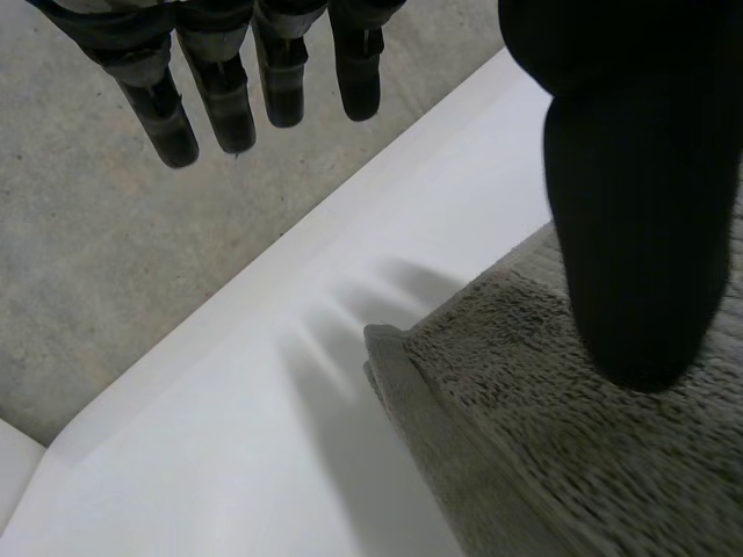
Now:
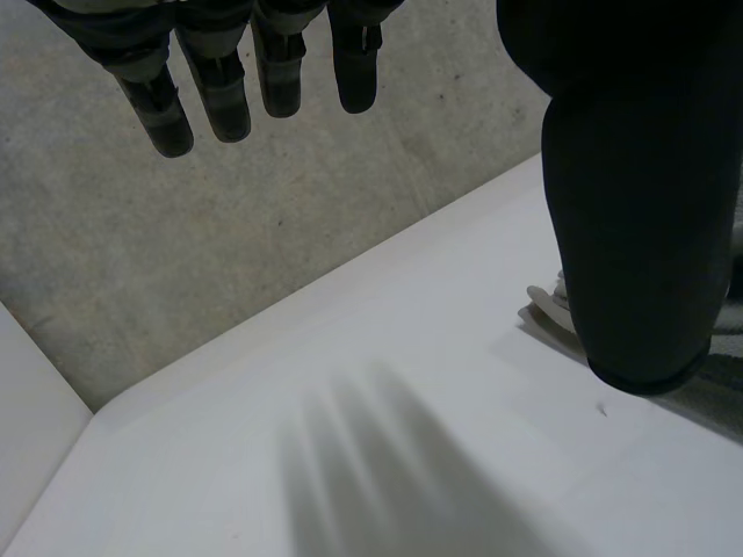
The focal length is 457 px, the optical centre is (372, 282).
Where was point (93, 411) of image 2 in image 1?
[45, 444]
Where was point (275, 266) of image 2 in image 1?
[243, 213]
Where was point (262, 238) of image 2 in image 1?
[218, 179]
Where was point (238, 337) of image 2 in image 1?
[214, 312]
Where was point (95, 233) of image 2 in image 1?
out of view
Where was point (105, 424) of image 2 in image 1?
[57, 462]
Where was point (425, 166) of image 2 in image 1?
[408, 51]
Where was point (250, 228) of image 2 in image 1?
[198, 167]
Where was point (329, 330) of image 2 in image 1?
[337, 275]
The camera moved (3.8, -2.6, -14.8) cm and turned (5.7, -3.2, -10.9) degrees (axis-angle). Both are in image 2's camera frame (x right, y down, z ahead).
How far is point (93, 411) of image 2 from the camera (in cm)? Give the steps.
In image 1: (45, 444)
Lens distortion: small
Corrected for the turn = (45, 444) rotated by (-5.7, 3.2, 10.9) degrees = (44, 426)
Shift in x = 44 - 93 = -49 px
Pixels from centre = 44 - 372 = -328 px
Depth = (focal length * move right - pixels from centre * move ahead) / shift = (457 * 3.8 - (-328) * (-14.8)) / (-49) = (1736.6 - 4854.4) / (-49) = -3117.8 / (-49) = 63.6 cm
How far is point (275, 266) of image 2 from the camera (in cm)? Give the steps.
In image 1: (243, 213)
Lens distortion: small
Corrected for the turn = (243, 213) rotated by (-5.7, 3.2, 10.9) degrees = (282, 239)
Shift in y = 239 - 266 = -27 px
Pixels from centre = 239 - 282 = -43 px
Depth = (focal length * move down - pixels from centre * move ahead) / shift = (457 * (-2.6) - (-43) * (-14.8)) / (-27) = (-1188.2 - 636.4) / (-27) = -1824.6 / (-27) = 67.6 cm
